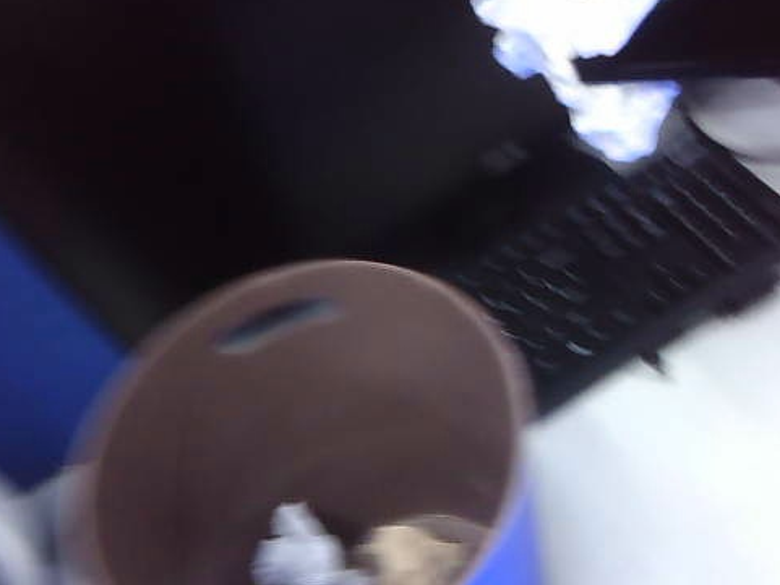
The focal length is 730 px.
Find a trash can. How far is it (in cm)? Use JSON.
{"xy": [351, 389], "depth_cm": 43.3}
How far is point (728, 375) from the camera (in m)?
0.541
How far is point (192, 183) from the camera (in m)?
0.442
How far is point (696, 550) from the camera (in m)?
0.479
